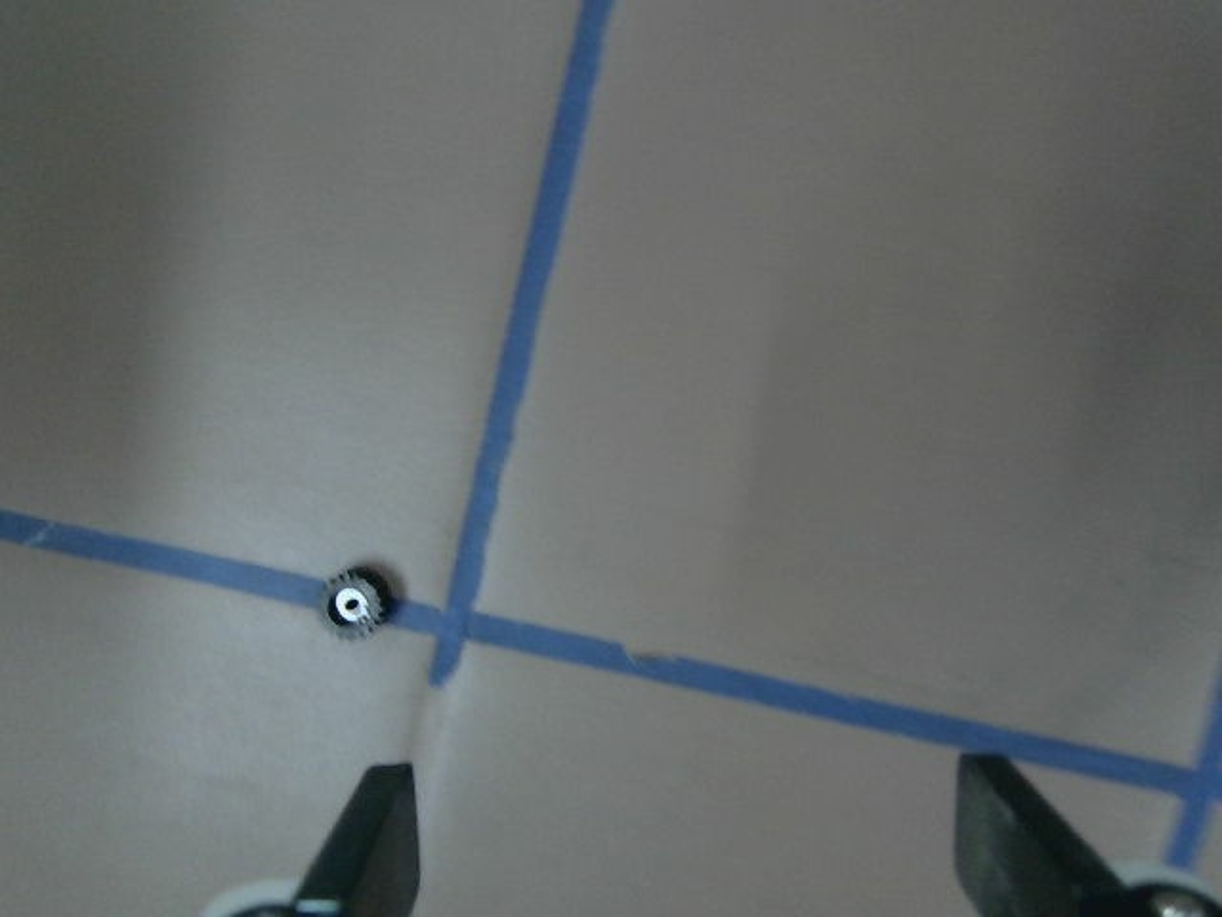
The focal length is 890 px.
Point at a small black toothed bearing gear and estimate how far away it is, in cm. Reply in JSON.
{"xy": [358, 600], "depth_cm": 28.6}
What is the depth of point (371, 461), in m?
0.28
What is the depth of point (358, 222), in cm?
27.6
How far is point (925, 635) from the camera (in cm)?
28.2
